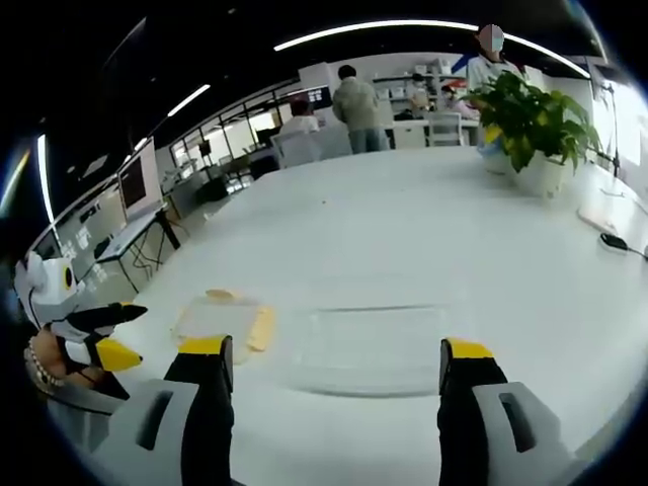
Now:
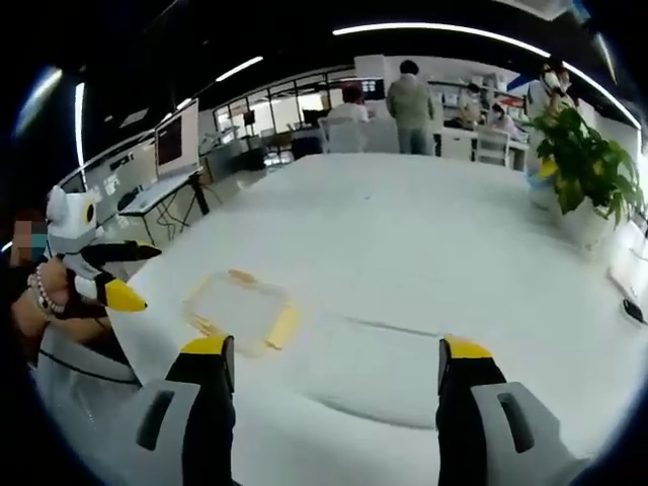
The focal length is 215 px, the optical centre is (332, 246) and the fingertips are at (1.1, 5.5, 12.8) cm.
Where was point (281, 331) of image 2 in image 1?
[262, 335]
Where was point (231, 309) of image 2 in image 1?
[214, 324]
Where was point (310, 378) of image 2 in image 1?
[297, 371]
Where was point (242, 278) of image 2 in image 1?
[220, 296]
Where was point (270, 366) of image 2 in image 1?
[256, 367]
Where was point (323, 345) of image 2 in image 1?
[303, 339]
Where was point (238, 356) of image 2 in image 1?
[234, 358]
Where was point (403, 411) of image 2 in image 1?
[399, 383]
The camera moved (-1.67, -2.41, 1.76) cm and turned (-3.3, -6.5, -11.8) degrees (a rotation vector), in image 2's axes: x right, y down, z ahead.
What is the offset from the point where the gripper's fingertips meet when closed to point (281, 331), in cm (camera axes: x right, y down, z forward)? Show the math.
Same point in image 1: (262, 335)
Lens distortion: small
Without the rotation = (262, 335) rotated by (3.3, 6.5, 11.8) degrees = (275, 305)
Shift in y = 305 - 331 = -26 px
Pixels from centre = 305 - 246 = 59 px
Depth = (focal length · move down - pixels from centre · move ahead) / shift = (215 · (-2.41) - 59 · 1.76) / (-26) = (-518.15 - 103.84) / (-26) = -621.99 / (-26) = 23.9 cm
Right of the camera ≈ -6.0 cm
Down from the camera ≈ 10.2 cm
From the fingertips = (right, down, depth) - fingertips = (-6.0, 10.2, 23.9) - (1.1, 5.5, 12.8) = (-7.1, 4.7, 11.1) cm
Between the fingers? no
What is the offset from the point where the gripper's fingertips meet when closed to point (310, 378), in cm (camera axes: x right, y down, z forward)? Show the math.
Same point in image 1: (297, 371)
Lens distortion: too large to triangulate
Depth by eye ≈ 19.5 cm
Right of the camera ≈ -2.3 cm
Down from the camera ≈ 13.9 cm
From the fingertips = (right, down, depth) - fingertips = (-2.3, 13.9, 19.5) - (1.1, 5.5, 12.8) = (-3.4, 8.4, 6.7) cm
Between the fingers? no
